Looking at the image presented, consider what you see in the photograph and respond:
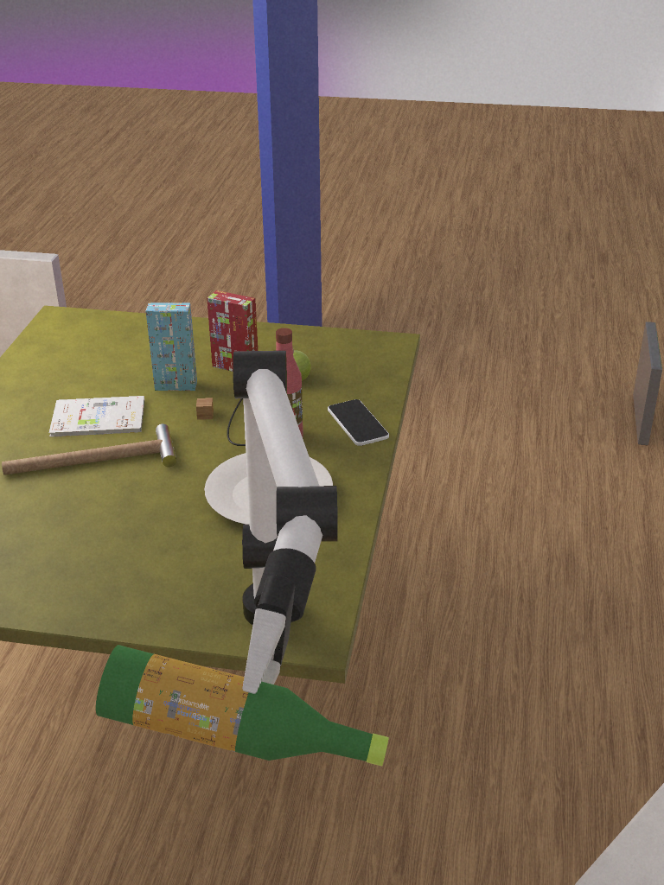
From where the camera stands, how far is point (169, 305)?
220.1cm

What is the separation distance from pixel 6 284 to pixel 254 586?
2209mm

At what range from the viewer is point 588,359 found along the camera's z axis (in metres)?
3.779

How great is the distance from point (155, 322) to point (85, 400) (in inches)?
8.60

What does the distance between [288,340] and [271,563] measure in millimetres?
826

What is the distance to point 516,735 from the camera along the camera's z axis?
7.922 ft

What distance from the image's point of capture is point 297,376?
2049 millimetres

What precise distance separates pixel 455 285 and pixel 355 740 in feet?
10.783

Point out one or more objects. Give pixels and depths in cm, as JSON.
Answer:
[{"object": "book", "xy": [98, 416], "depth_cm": 218.9}, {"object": "bottle", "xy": [222, 710], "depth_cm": 111.8}]

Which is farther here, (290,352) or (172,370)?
(172,370)

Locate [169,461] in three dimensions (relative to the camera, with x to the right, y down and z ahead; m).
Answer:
(-0.304, 0.036, 2.053)

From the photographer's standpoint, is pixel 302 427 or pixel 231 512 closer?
pixel 231 512

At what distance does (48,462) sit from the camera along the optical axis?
2.042 metres

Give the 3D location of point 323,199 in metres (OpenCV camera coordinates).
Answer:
(-0.037, -1.107, 4.996)

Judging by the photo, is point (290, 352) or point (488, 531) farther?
point (488, 531)

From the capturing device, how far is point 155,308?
219.2 centimetres

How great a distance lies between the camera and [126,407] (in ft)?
7.267

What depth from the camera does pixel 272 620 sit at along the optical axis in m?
1.153
